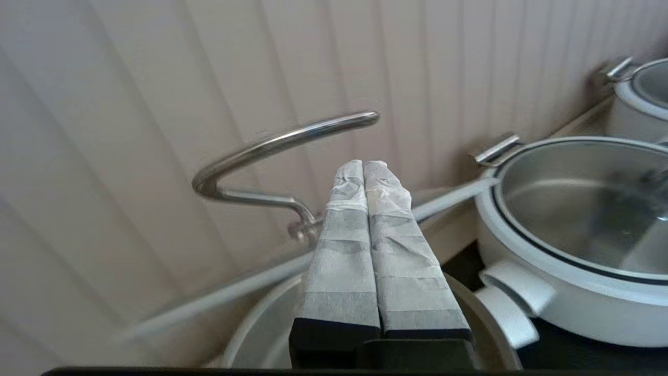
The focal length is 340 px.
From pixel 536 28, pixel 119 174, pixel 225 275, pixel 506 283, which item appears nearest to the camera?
pixel 119 174

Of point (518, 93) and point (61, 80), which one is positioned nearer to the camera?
point (61, 80)

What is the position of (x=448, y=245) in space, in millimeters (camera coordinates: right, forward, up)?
(200, 601, -95)

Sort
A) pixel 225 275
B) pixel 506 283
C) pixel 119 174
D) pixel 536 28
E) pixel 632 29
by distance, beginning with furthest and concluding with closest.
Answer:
pixel 632 29
pixel 536 28
pixel 225 275
pixel 506 283
pixel 119 174

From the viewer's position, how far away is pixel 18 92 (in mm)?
293

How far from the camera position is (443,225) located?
0.633 metres

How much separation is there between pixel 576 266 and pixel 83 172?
0.544 m

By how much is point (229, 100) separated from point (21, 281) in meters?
0.292

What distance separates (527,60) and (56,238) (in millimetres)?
759

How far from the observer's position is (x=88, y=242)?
373mm

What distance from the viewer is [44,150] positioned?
1.045 feet

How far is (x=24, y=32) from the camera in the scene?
28.0 cm

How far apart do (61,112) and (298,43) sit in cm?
25.0

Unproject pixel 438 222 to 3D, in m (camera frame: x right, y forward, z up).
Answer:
(0.193, 0.638, -0.059)

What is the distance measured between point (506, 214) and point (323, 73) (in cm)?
31.1

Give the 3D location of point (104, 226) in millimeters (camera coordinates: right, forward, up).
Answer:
(-257, 375, -39)

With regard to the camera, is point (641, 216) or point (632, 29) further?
point (632, 29)

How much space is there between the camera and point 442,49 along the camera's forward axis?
1.674 ft

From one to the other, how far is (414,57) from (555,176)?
34.7cm

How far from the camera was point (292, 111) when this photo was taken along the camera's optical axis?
1.417 ft

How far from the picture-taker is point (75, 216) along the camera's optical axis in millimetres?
356

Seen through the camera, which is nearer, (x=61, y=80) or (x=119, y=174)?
(x=61, y=80)

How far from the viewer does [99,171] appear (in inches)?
13.77
